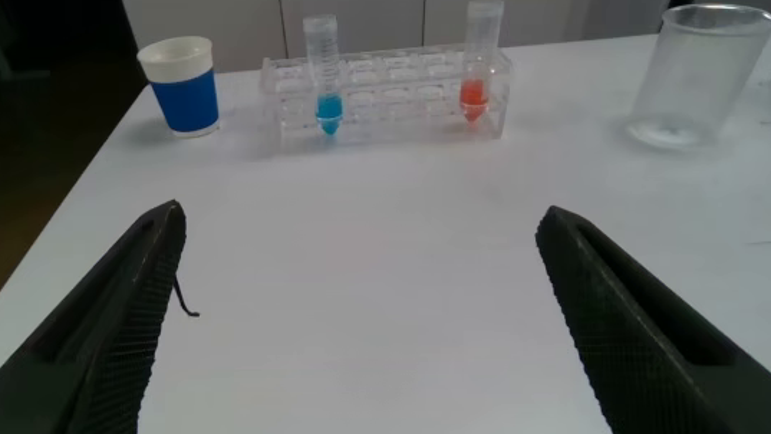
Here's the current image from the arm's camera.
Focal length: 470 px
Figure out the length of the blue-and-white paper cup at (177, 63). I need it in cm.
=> 10.7 cm.
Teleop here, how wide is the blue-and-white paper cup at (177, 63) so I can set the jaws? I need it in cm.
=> 6.3 cm.
